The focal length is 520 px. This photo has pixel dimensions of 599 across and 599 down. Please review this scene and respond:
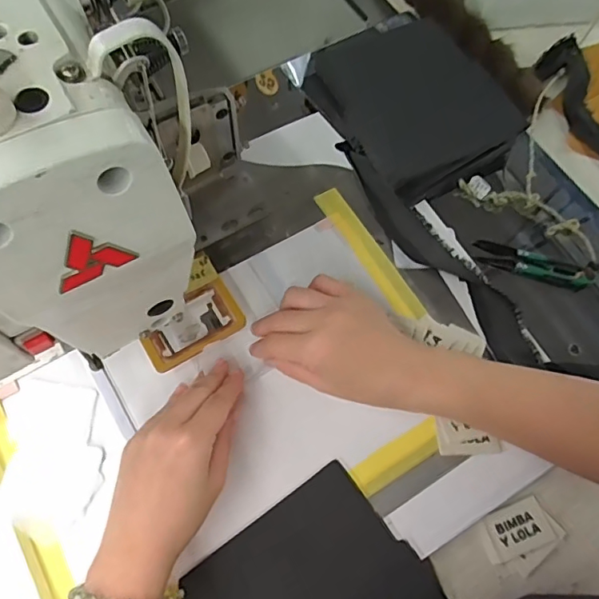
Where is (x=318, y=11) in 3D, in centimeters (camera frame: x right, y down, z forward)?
(2.2, -32.8, 59.0)

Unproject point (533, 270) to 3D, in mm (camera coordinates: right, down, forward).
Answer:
(209, -26, 461)

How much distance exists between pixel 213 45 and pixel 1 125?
0.433m

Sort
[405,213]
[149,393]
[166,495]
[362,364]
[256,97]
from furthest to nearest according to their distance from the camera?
[256,97] > [405,213] > [149,393] > [362,364] > [166,495]

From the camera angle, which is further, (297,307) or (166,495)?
(297,307)

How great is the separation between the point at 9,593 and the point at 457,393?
0.341 metres

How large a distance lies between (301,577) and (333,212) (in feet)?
0.999

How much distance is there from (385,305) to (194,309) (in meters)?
0.166

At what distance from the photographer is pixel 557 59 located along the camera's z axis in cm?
55.6

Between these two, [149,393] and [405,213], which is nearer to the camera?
[149,393]

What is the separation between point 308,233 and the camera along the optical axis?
1.561ft

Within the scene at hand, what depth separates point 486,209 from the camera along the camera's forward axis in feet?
1.653

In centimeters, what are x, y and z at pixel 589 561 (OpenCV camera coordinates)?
(22.5, 20.3, 39.8)

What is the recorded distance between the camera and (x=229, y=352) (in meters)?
0.418

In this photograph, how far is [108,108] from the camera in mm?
203

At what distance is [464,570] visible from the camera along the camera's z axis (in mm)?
389

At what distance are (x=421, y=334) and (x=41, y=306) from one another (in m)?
0.296

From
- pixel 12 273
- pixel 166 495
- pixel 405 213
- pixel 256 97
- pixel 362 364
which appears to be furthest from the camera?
pixel 256 97

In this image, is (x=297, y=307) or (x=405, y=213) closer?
(x=297, y=307)

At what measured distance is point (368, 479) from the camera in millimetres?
396

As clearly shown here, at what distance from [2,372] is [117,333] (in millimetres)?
67

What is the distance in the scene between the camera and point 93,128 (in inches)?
7.71

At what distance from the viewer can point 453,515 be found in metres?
0.388
